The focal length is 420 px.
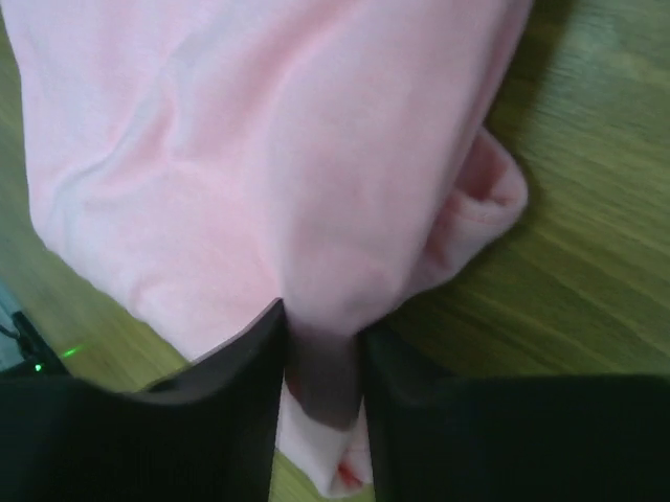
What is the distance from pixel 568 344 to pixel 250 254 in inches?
4.16

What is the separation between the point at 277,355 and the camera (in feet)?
0.37

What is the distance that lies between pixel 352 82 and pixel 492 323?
0.08 meters

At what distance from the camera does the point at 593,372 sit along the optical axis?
0.353 feet

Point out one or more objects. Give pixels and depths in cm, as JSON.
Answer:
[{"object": "pink cloth", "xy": [262, 157], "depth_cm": 13.2}]

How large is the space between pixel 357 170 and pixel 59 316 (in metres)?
0.42

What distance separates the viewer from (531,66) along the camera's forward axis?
0.307ft

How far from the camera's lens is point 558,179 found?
98 mm

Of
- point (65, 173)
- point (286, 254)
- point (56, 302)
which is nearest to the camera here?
point (286, 254)

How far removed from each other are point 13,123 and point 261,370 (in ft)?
1.11

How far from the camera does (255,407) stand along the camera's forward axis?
8.4 cm

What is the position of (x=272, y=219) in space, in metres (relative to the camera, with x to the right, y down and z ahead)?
(-0.020, -0.011, 0.130)

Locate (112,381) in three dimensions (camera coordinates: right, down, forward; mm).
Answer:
(-200, 113, 366)

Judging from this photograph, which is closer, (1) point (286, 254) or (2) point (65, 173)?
(1) point (286, 254)

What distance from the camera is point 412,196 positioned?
102 millimetres

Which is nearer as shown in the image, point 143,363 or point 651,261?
point 651,261

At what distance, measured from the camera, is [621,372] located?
103mm

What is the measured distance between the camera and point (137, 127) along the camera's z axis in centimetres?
17.1
